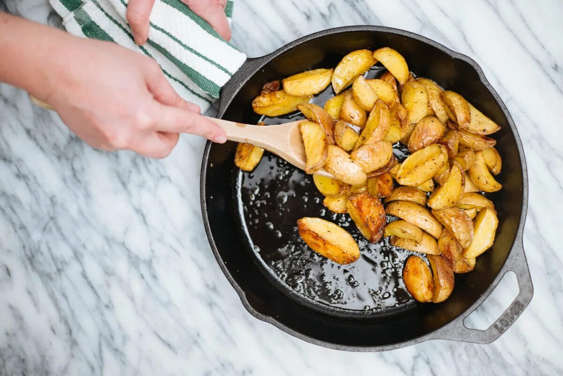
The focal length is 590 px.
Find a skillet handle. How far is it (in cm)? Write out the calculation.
Position in the image: (506, 315)
Opposite edges: (465, 341), (528, 269)
Size in the image = sqrt((528 - 465)**2 + (341 - 269)**2) = 96 px
Actual size ~ 8.6 cm
Distance from the camera = focal length * actual size / size in the image = 590 * 8.6 / 96 = 52.9 cm
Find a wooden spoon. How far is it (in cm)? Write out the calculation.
Position in the image: (259, 138)
Opposite edges: (31, 97), (331, 176)
Size in the image = sqrt((331 - 31)**2 + (176 - 97)**2) = 310 px
Actual size ~ 29.1 cm
Distance from the camera = focal length * actual size / size in the image = 590 * 29.1 / 310 = 55.4 cm
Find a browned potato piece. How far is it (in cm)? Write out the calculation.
Position in the image: (328, 240)
Opposite edges: (297, 221), (358, 258)
Size in the image = sqrt((358 - 297)**2 + (258 - 221)**2) = 71 px
Actual size ~ 6.9 cm
Distance from the camera = focal length * actual size / size in the image = 590 * 6.9 / 71 = 57.3 cm
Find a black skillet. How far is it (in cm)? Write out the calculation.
Position in the image: (292, 197)
Opposite edges: (220, 109), (500, 334)
Size in the image = sqrt((500 - 220)**2 + (334 - 109)**2) = 359 px
Actual size ~ 35.9 cm
Distance from the camera = focal length * actual size / size in the image = 590 * 35.9 / 359 = 59.0 cm
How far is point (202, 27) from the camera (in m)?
0.55
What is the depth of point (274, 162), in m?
0.60
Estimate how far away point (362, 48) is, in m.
0.58
